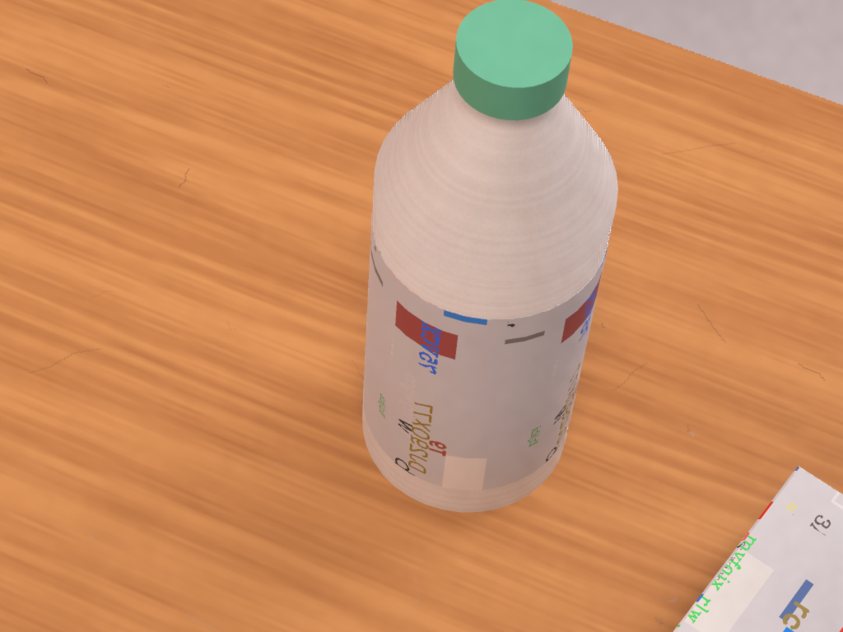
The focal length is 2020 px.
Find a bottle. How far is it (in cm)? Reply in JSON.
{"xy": [485, 267], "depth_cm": 54.5}
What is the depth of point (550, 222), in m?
0.542
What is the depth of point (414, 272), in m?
0.558
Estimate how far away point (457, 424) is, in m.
0.611
